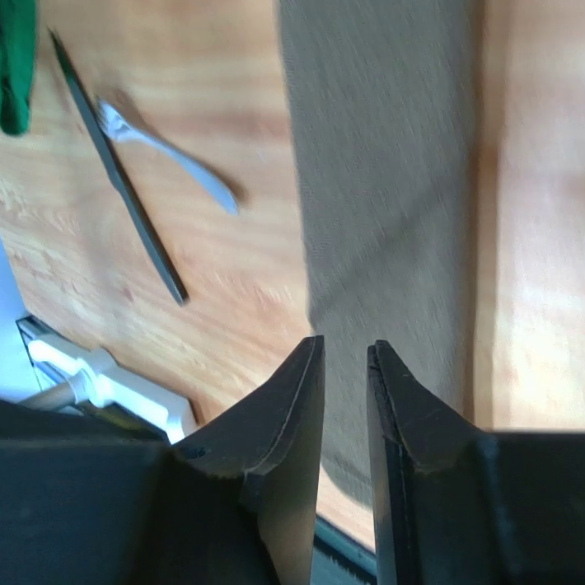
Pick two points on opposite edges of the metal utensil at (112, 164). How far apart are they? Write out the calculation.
True size ≈ 21.1 cm
Endpoints: (54, 48), (182, 304)
Apparent size = √((182 - 54)² + (304 - 48)²) = 286 px
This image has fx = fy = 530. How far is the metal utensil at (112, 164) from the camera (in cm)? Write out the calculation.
Depth = focal length · true size / apparent size = 530 · 21.1 / 286 = 39.1 cm
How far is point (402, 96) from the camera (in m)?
0.208
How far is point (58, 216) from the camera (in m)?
0.514
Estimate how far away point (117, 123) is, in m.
0.348
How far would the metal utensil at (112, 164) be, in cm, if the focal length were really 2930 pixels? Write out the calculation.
Depth = focal length · true size / apparent size = 2930 · 21.1 / 286 = 216.2 cm
